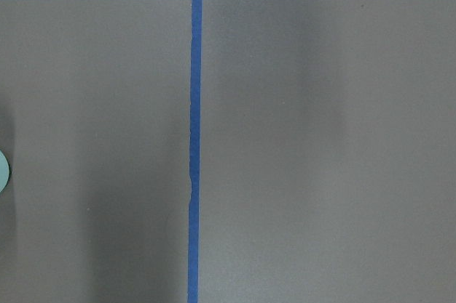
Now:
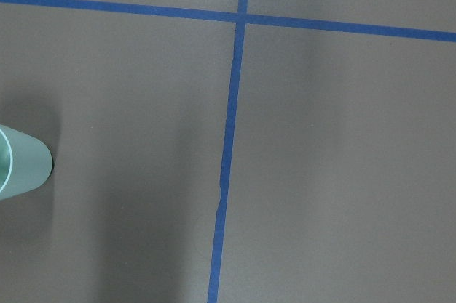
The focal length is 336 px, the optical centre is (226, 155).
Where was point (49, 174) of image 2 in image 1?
[7, 180]
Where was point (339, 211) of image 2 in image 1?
[320, 192]
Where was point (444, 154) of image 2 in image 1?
[429, 121]
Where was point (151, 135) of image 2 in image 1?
[111, 129]
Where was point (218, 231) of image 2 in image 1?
[192, 225]
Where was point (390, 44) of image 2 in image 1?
[361, 6]
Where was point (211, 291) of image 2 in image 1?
[191, 288]
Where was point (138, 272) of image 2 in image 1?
[112, 275]
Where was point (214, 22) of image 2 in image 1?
[168, 0]
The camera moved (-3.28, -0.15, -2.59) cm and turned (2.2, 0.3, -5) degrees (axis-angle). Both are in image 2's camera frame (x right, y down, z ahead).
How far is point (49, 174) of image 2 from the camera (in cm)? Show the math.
Match in image 1: (7, 180)
Lens distortion: small
With the camera's turn undone = (7, 180) rotated by (-2.2, -0.3, 5) degrees = (2, 174)
Parallax in x = 2 − 49 = -47 px
Pixels from centre = 2 − 226 = -224 px
Depth = (focal length × move right − pixels from centre × move ahead) / parallax = (336 × (-3.28) − (-224) × (-2.59)) / (-47) = (-1102.08 − 580.16) / (-47) = -1682.24 / (-47) = 35.8 cm
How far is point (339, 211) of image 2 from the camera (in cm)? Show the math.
Match in image 1: (320, 192)
Lens distortion: small
With the camera's turn undone = (320, 192) rotated by (-2.2, -0.3, 5) degrees = (314, 213)
Parallax in x = 314 − 339 = -25 px
Pixels from centre = 314 − 226 = 88 px
Depth = (focal length × move right − pixels from centre × move ahead) / parallax = (336 × (-3.28) − 88 × (-2.59)) / (-25) = (-1102.08 − (-227.92)) / (-25) = -874.16 / (-25) = 35.0 cm
